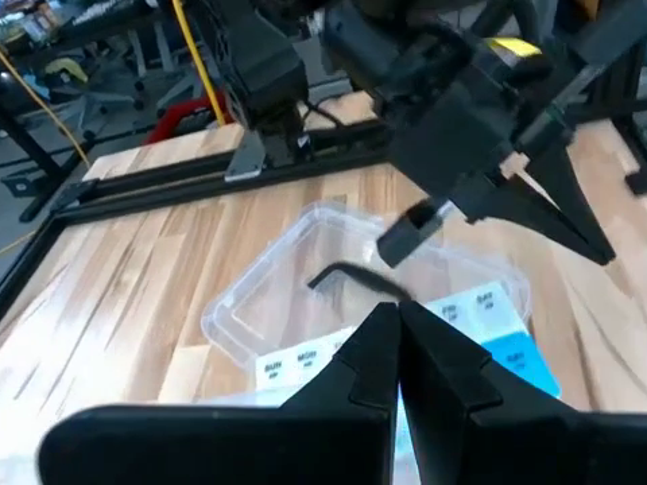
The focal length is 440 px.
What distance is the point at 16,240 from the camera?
2375 millimetres

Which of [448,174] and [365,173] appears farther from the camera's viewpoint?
[365,173]

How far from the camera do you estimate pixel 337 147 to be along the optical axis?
543 millimetres

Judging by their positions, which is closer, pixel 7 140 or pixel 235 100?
pixel 235 100

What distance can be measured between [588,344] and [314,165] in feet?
1.157

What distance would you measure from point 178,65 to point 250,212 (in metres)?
2.362

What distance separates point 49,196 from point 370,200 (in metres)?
2.707

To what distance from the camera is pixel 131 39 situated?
2.379 meters

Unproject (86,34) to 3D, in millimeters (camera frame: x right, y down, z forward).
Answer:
(-889, -784, 1682)

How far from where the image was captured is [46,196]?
2619 mm

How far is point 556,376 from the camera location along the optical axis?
294 mm

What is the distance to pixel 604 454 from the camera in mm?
33

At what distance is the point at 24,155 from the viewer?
3143 millimetres

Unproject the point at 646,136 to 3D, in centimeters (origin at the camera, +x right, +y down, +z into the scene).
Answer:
(32.0, -10.5, 41.4)

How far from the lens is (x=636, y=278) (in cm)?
32.2

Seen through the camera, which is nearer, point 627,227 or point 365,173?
point 627,227

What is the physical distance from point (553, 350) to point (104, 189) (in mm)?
639

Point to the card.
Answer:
(489, 336)
